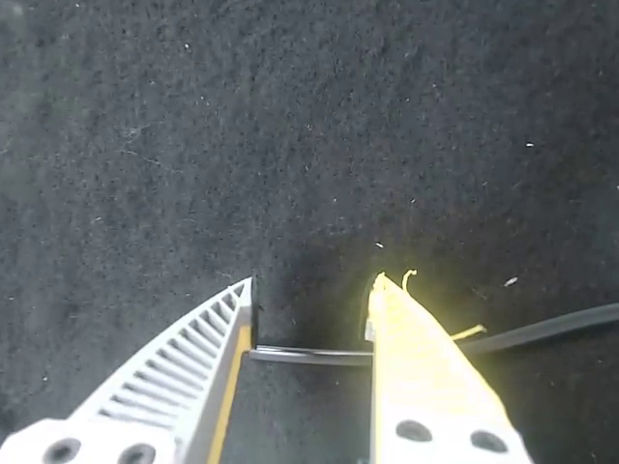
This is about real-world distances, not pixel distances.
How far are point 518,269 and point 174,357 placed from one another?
9.8cm

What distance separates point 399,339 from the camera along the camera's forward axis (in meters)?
0.097

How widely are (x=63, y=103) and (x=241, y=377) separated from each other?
11.6 centimetres

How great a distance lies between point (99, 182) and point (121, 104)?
2.9 centimetres

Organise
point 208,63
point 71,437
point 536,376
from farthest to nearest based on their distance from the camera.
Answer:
point 208,63, point 536,376, point 71,437

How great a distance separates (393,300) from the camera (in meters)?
0.109

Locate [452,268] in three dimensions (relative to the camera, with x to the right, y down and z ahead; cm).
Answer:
(4.6, 1.3, 13.1)

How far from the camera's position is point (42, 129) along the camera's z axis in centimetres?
16.1

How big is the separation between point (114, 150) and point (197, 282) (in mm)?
56

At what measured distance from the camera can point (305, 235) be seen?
14.0 cm

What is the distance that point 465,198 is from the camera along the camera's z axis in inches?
5.23

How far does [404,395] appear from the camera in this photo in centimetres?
8.3

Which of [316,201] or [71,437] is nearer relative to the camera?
[71,437]

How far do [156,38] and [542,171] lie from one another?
0.135m

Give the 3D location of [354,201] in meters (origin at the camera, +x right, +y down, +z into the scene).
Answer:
(0.018, -0.007, 0.138)

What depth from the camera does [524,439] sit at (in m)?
0.122

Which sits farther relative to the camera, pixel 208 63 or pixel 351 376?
pixel 208 63

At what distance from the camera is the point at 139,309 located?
0.479ft

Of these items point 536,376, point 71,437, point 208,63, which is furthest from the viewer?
point 208,63

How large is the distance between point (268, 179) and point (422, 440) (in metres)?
0.091

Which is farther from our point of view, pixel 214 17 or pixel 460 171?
pixel 214 17

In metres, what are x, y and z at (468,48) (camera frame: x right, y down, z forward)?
(0.053, -0.055, 0.138)

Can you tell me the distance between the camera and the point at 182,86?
0.153 meters
